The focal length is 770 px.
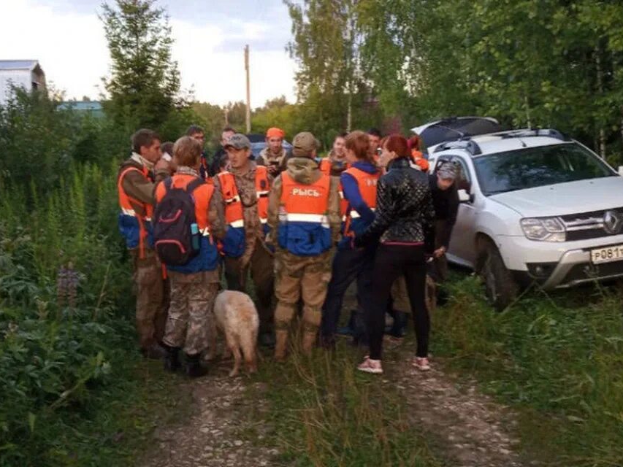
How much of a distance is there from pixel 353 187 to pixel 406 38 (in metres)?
25.3

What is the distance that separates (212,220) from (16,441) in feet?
7.82

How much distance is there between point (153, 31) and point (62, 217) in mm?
10264

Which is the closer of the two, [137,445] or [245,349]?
[137,445]

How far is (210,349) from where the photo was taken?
21.3 ft

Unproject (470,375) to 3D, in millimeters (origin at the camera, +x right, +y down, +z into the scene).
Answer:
(1282, 1144, 6181)

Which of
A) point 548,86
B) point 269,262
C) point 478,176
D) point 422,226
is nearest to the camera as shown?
point 422,226

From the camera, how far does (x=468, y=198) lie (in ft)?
27.3

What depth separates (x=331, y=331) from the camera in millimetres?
6890

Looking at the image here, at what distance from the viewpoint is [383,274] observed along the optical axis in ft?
19.6

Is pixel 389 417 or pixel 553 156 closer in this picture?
pixel 389 417

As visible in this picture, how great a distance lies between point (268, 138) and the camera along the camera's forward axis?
7.63 metres

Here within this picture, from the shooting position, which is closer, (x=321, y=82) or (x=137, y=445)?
(x=137, y=445)

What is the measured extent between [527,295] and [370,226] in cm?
256

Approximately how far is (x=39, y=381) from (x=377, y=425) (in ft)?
6.94

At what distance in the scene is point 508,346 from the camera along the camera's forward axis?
6727 millimetres

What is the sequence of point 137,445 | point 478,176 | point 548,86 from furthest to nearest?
point 548,86
point 478,176
point 137,445

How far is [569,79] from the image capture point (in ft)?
38.6

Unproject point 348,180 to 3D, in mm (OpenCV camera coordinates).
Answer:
(307, -445, 6439)

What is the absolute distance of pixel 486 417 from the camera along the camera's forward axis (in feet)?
17.3

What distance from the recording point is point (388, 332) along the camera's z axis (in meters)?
7.49

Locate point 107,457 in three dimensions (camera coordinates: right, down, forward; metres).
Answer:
(-1.23, 1.36, 4.62)

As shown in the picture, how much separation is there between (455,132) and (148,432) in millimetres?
10769
